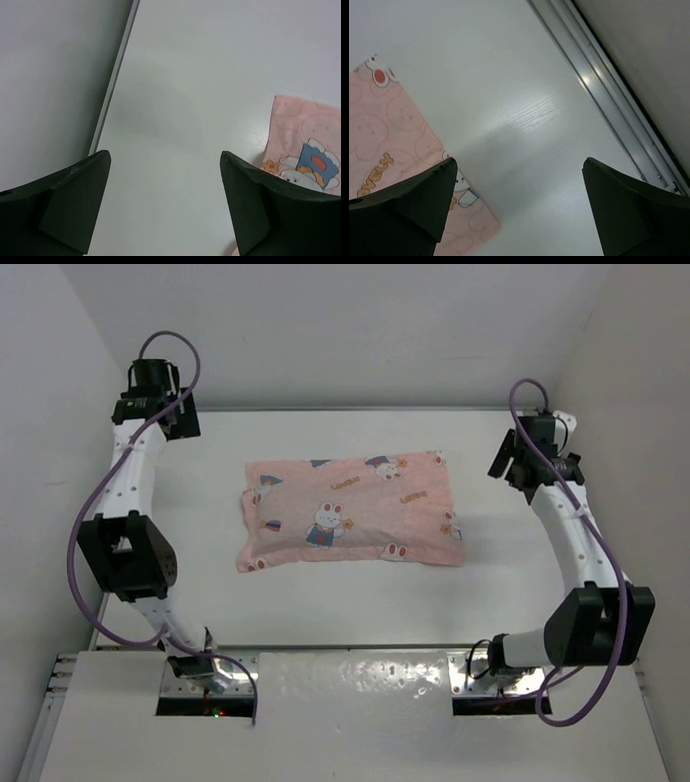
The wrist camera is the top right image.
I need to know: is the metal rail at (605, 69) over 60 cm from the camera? No.
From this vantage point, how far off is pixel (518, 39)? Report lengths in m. 0.356 m.
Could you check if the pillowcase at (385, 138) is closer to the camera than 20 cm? No.
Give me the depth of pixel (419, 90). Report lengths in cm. 34.3 cm.
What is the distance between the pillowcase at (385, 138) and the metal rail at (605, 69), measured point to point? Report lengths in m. 0.388 m.
